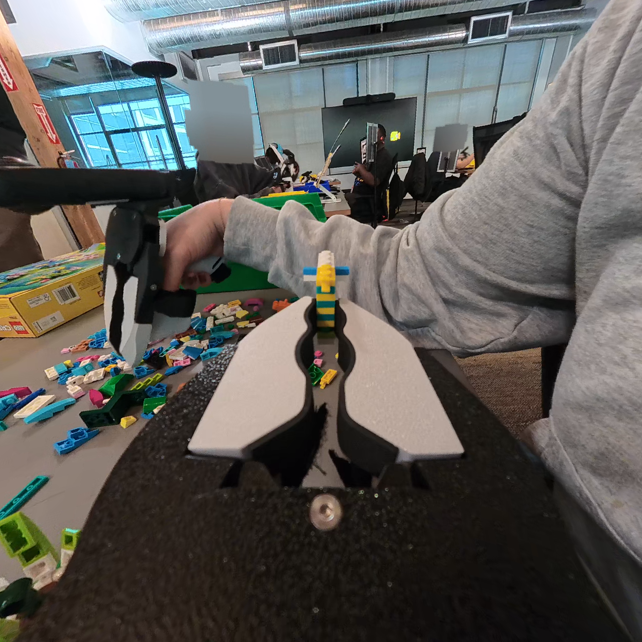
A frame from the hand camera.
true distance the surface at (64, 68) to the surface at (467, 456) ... 628.7 cm
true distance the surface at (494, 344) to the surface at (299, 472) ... 19.8 cm
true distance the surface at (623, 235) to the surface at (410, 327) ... 16.2 cm
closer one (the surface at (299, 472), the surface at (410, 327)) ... the surface at (299, 472)
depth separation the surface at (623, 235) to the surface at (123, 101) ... 456.3 cm
